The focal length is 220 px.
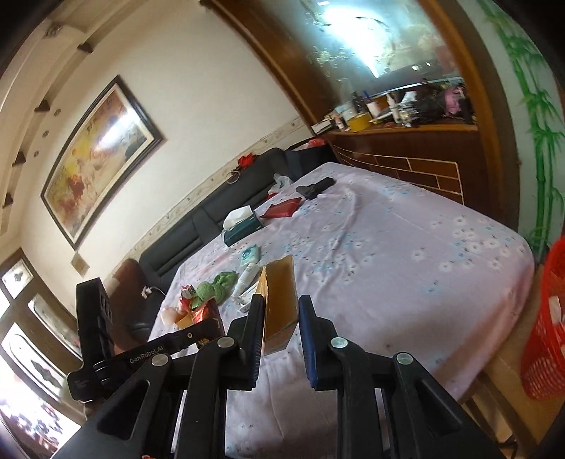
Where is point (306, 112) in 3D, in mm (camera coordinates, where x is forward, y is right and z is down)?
(1401, 211, -991)

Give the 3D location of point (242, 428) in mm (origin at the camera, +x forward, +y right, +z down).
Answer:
(217, -49, 255)

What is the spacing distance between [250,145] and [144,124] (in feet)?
3.534

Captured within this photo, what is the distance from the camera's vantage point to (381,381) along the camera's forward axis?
0.059m

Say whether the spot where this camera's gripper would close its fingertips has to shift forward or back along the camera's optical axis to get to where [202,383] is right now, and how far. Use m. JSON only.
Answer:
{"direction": "back", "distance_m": 0.076}

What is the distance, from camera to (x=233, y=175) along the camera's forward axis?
1788 mm

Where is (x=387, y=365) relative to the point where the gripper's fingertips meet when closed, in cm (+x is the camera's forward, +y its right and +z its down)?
(-6.6, 3.8, 0.7)

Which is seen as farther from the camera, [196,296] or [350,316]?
[196,296]

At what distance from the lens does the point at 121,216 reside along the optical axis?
1.867 metres

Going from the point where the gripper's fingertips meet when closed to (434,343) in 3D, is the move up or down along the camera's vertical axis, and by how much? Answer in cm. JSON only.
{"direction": "down", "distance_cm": 7.6}

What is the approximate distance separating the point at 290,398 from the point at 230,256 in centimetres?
54.9

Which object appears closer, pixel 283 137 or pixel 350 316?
pixel 350 316

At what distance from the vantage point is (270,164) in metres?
1.683

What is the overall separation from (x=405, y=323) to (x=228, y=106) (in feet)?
6.603

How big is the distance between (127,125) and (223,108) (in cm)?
99.7

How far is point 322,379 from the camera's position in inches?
2.41

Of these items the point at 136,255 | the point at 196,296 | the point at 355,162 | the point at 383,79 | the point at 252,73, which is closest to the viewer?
the point at 196,296

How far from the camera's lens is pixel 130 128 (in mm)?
1514

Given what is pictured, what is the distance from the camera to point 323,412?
195mm

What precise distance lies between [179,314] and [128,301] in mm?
1685

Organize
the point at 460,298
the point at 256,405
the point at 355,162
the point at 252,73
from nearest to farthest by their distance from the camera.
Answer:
the point at 460,298, the point at 256,405, the point at 355,162, the point at 252,73

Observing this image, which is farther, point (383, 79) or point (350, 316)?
point (383, 79)

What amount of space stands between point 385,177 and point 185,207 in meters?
1.866

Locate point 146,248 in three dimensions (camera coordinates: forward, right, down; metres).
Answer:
(2.055, -1.438, 0.042)

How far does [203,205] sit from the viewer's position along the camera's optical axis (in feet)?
5.914

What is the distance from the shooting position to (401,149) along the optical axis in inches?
23.57

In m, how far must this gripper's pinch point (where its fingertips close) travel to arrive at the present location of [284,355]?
0.216
